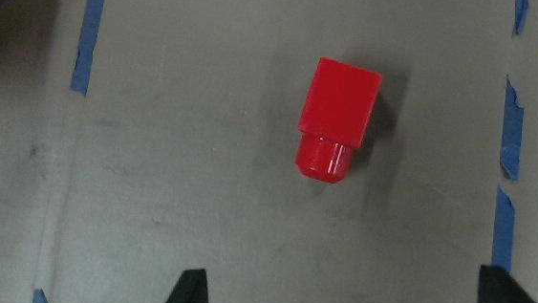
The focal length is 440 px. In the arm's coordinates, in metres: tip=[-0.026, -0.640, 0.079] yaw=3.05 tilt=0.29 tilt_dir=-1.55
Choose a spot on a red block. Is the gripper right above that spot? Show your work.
Red block: pixel (338, 107)
Going straight down, the gripper lands at: (336, 251)
Error right in the picture: about 0.003 m
Error up in the picture: about 0.070 m
Picture right, in the arm's axes = (cos(yaw), sin(yaw)) = (cos(3.05), sin(3.05)) = (-0.996, 0.091)
Picture up, in the arm's axes = (-sin(yaw), cos(yaw)) = (-0.091, -0.996)
Move = error right * picture right + error up * picture up = 0.003 * (-0.996, 0.091) + 0.070 * (-0.091, -0.996) = (-0.009, -0.069) m
Target = tip + move = (-0.026, -0.640) + (-0.009, -0.069) = (-0.035, -0.709) m
Distance to move = sqrt((-0.009)^2 + (-0.069)^2) = 0.070 m
Lined up (within 0.02 m)? 0.070 >= 0.02, so no
